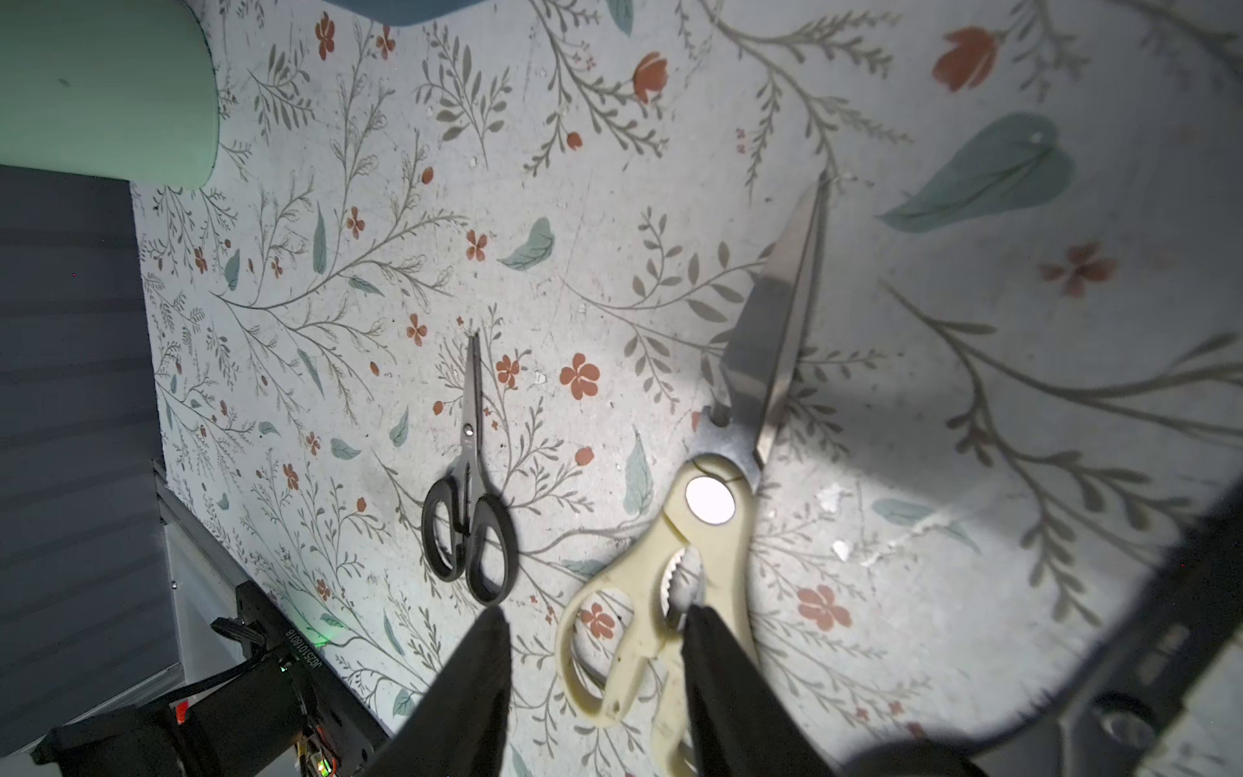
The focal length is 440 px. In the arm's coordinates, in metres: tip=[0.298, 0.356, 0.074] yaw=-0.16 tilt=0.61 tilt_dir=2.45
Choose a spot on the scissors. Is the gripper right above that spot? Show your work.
Scissors: pixel (705, 516)
Spot straight below the gripper: (689, 525)
Gap right in the image ≈ 0.005 m
Gap up in the image ≈ 0.004 m
Image right, in the arm's axes = (cos(yaw), sin(yaw)) = (cos(-0.16), sin(-0.16)) = (0.987, -0.159)
Image up, in the arm's axes = (-sin(yaw), cos(yaw)) = (0.159, 0.987)
Move = gap right × image right + gap up × image up = 0.005 × (0.987, -0.159) + 0.004 × (0.159, 0.987) = (0.006, 0.003) m
Goal = tip + move = (0.298, 0.356) + (0.006, 0.003) = (0.304, 0.359) m
Distance to move = √(0.006² + 0.003²) = 0.007 m
Lined up (within 0.02 m)? 0.007 < 0.02, so yes
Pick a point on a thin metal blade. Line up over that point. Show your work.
Thin metal blade: pixel (761, 351)
Spot straight below the gripper: (689, 525)
Gap right in the image ≈ 0.018 m
Gap up in the image ≈ 0.053 m
Image right, in the arm's axes = (cos(yaw), sin(yaw)) = (cos(-0.16), sin(-0.16)) = (0.987, -0.159)
Image up, in the arm's axes = (-sin(yaw), cos(yaw)) = (0.159, 0.987)
Move = gap right × image right + gap up × image up = 0.018 × (0.987, -0.159) + 0.053 × (0.159, 0.987) = (0.026, 0.049) m
Goal = tip + move = (0.298, 0.356) + (0.026, 0.049) = (0.324, 0.405) m
Distance to move = √(0.026² + 0.049²) = 0.055 m
Lined up before moving (within 0.02 m)? 0.055 ≥ 0.02, so no
